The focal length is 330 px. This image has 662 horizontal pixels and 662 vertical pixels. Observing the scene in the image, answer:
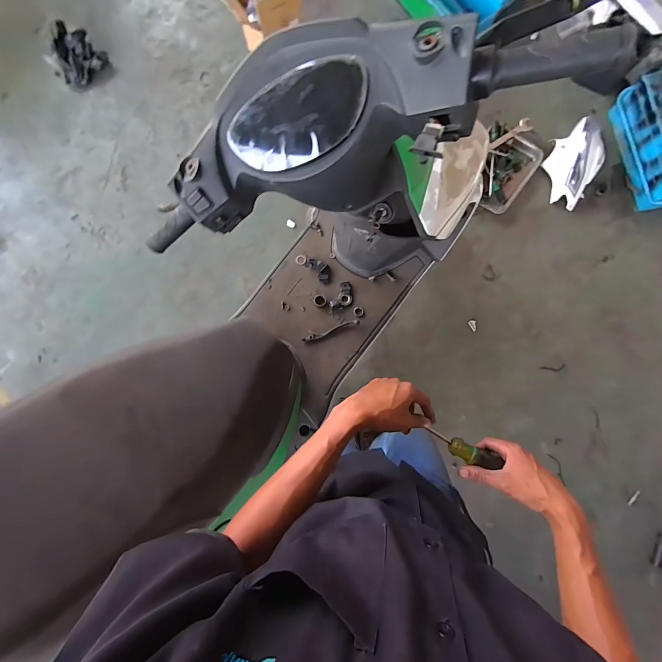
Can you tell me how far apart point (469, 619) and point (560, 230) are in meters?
1.776

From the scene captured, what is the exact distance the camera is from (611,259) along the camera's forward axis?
1.554 meters

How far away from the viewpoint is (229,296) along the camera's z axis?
1.530m

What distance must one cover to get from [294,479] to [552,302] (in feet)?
5.138

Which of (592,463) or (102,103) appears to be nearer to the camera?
(592,463)

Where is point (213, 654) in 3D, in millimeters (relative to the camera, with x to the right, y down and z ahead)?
(-76, 208, 210)

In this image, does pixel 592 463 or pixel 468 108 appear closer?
pixel 468 108

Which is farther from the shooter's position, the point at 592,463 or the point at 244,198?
the point at 592,463

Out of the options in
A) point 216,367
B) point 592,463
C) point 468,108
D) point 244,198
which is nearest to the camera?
point 468,108

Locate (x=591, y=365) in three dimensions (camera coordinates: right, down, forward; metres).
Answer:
(1.192, 0.161, 1.502)

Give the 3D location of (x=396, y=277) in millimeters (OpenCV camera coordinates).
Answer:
(219, -179, 1098)

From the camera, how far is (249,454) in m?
0.603

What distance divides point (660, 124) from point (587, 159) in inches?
12.47

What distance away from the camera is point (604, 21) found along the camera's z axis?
157.0 centimetres

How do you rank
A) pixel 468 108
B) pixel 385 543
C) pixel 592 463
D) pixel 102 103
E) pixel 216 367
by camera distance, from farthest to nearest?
pixel 102 103 > pixel 592 463 > pixel 216 367 > pixel 468 108 > pixel 385 543

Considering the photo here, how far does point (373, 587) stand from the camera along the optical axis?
0.940ft

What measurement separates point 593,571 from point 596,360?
1443mm

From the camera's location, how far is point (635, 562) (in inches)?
54.56

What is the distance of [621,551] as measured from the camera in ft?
4.584

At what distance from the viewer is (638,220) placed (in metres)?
1.540

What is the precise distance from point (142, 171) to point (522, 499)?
1.944 metres

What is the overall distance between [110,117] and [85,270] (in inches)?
29.92

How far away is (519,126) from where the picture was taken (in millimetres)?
1565
